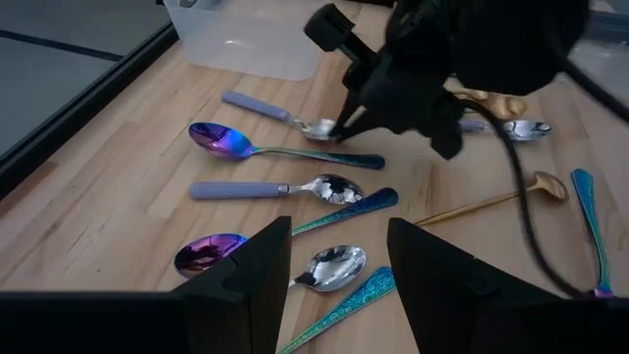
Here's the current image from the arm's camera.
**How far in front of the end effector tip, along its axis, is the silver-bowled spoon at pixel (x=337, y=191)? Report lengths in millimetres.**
188 mm

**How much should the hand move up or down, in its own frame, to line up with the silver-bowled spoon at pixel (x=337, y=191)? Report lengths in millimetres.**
60 mm down

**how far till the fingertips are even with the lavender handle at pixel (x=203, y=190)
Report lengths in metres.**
0.184 m

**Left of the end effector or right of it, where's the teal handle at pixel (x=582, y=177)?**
right

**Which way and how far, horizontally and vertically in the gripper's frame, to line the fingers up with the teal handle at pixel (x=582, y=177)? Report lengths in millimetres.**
274 mm right, then 57 mm down

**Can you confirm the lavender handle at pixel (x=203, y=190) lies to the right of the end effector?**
no

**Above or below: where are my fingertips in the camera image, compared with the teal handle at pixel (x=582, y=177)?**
below

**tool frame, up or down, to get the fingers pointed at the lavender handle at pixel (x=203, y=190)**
down

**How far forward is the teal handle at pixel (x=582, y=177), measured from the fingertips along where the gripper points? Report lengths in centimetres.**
22.2 cm

